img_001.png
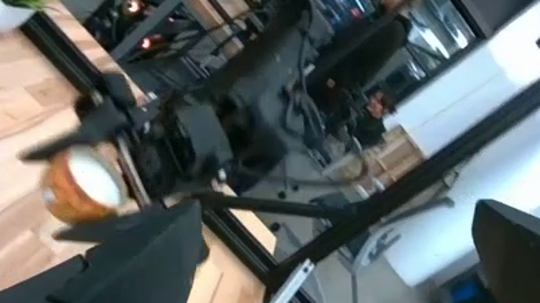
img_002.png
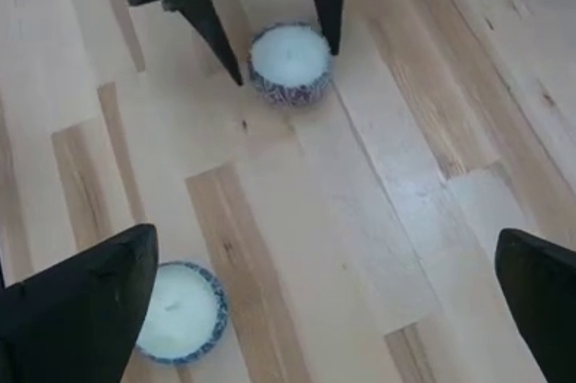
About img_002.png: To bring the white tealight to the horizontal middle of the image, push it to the right.
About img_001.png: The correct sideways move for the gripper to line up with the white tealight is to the left.
